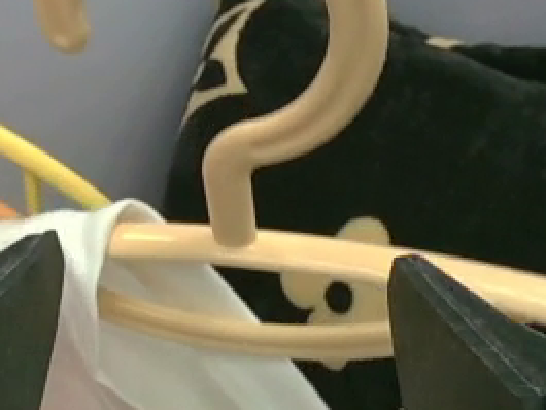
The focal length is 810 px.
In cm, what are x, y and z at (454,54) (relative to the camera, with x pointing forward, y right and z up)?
(64.2, 14.3, 12.0)

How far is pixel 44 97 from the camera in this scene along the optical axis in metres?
0.701

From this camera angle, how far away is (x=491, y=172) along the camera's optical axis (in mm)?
554

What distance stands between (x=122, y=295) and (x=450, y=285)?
90 mm

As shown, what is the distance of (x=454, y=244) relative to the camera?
55.2 cm

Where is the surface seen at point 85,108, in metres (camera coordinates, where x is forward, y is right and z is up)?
(0.745, -0.177, 0.091)

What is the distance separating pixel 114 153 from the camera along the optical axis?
2.625ft

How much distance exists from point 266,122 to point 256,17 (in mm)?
572

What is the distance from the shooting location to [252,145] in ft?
0.522

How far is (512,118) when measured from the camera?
1.879 ft

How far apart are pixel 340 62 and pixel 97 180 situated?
68.4 cm

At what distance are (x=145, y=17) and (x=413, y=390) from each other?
672 millimetres

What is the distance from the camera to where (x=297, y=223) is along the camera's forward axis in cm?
61.2

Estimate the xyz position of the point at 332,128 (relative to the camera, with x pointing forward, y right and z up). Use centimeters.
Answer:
(15.2, 1.1, 1.4)

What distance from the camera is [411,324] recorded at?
0.134m

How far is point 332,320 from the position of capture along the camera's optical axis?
1.969ft

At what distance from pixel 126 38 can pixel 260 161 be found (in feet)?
2.032
